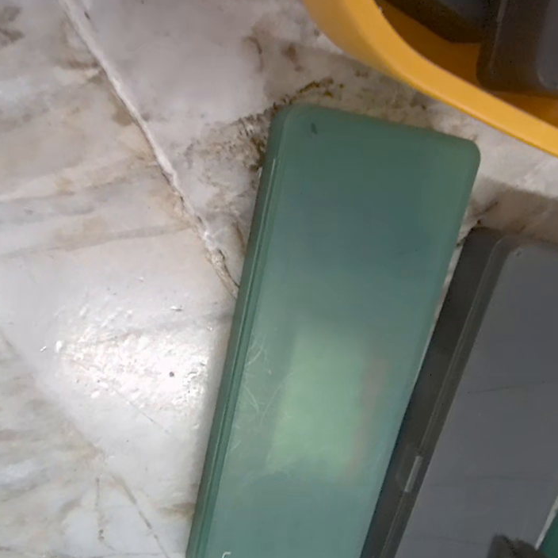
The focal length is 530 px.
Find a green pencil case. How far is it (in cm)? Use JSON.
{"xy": [365, 186], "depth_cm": 17.7}
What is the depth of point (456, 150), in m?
0.180
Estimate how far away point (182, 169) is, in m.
0.190
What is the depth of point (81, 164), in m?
0.183
